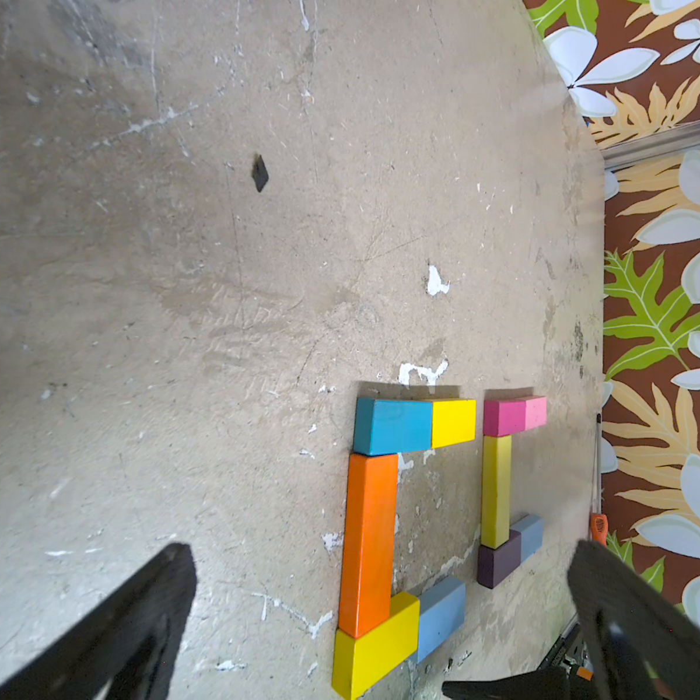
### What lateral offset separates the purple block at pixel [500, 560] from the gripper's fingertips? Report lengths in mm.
Something like 98 millimetres right.

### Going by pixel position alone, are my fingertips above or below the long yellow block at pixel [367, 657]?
In the photo, the fingertips are above the long yellow block at pixel [367, 657].

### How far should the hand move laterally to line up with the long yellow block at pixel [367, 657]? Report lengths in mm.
12 millimetres left.

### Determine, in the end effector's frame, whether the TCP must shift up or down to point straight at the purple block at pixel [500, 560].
For pointing at the purple block at pixel [500, 560], the required vertical shift in gripper coordinates is down.

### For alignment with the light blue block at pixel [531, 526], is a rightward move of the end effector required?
yes

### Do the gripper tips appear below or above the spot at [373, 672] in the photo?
In the photo, the gripper tips are above the spot at [373, 672].

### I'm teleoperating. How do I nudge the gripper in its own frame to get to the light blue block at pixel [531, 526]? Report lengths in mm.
Go 145 millimetres right, 248 millimetres down and 217 millimetres forward.

